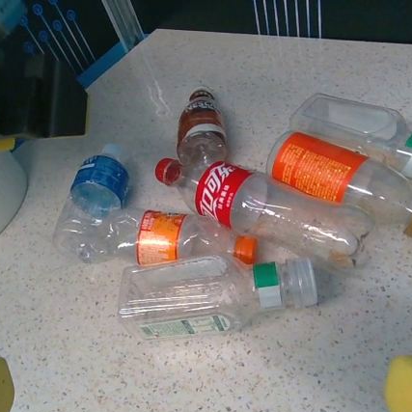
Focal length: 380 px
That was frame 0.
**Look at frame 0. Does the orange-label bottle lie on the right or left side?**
right

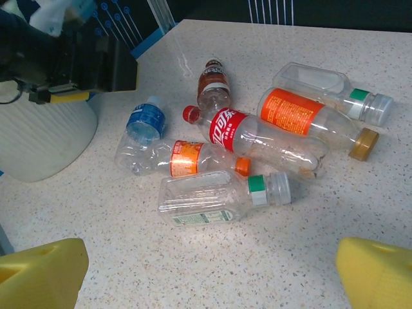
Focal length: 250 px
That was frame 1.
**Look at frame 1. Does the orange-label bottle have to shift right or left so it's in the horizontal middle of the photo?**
left

